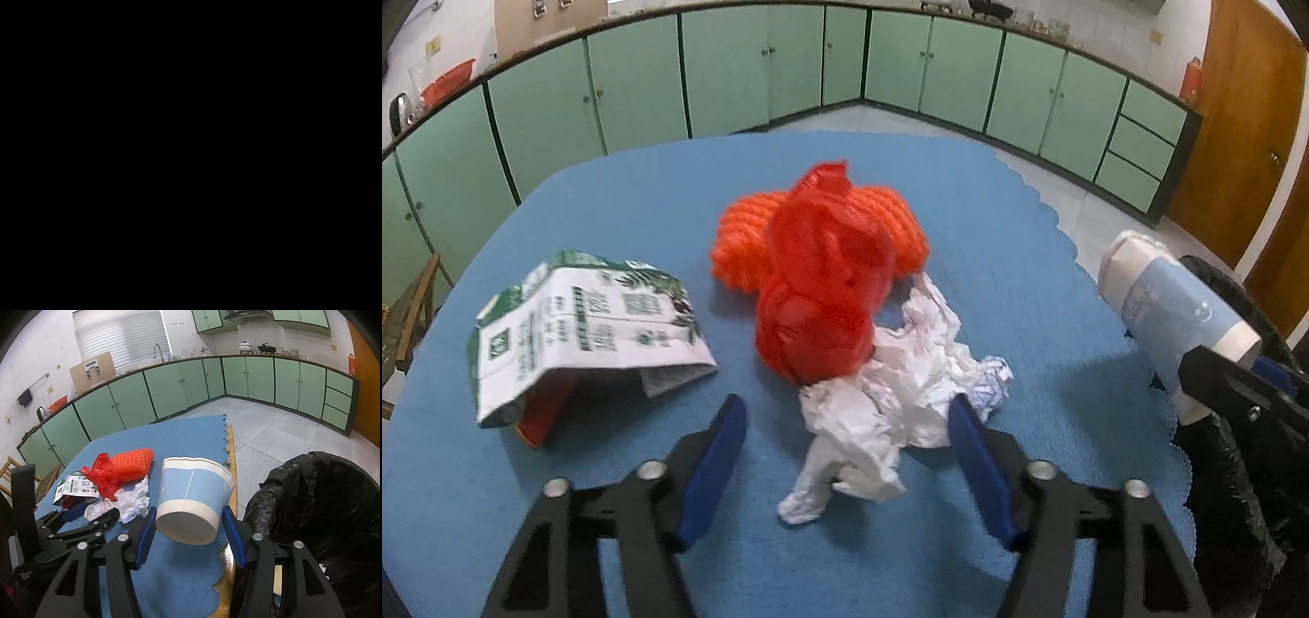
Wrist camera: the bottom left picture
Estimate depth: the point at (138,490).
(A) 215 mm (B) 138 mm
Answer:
A
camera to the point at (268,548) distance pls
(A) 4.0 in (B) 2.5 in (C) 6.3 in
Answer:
B
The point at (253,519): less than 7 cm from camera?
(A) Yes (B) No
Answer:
B
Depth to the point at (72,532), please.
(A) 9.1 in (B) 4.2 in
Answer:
B
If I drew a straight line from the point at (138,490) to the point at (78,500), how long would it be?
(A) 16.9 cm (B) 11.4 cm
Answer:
A
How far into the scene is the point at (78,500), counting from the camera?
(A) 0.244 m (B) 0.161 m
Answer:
A
